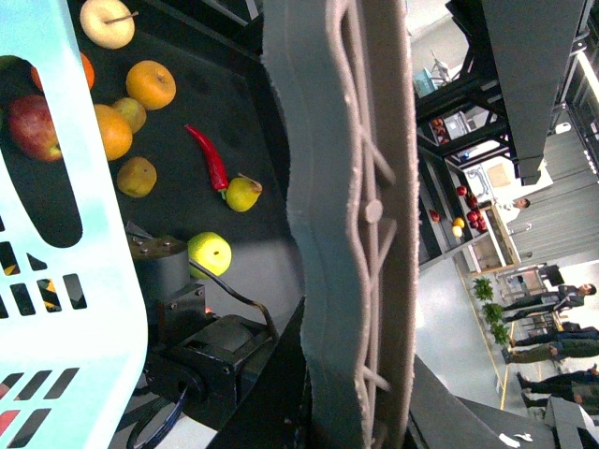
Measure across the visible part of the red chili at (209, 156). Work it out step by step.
Actual size ≈ 13.5 cm
Endpoints: (196, 128), (225, 191)
Size in pixels = √((225 - 196)² + (191 - 128)²) = 69 px
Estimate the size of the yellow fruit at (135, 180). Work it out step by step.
Actual size ≈ 6.1 cm
Endpoints: (128, 195), (146, 159)
Size in pixels = √((146 - 128)² + (195 - 159)²) = 40 px
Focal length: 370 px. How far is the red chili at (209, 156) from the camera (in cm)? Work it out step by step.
Depth = focal length × actual size / size in pixels = 370 × 13.5 / 69 = 72.4 cm
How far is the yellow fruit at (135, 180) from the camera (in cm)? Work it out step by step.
Depth = focal length × actual size / size in pixels = 370 × 6.1 / 40 = 56.4 cm
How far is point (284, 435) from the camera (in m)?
0.06
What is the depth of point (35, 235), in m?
0.24
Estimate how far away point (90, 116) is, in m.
0.20
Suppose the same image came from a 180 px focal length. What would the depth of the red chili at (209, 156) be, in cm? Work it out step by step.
Depth = focal length × actual size / size in pixels = 180 × 13.5 / 69 = 35.2 cm
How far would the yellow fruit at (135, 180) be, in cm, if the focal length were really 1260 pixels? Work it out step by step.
Depth = focal length × actual size / size in pixels = 1260 × 6.1 / 40 = 192.2 cm
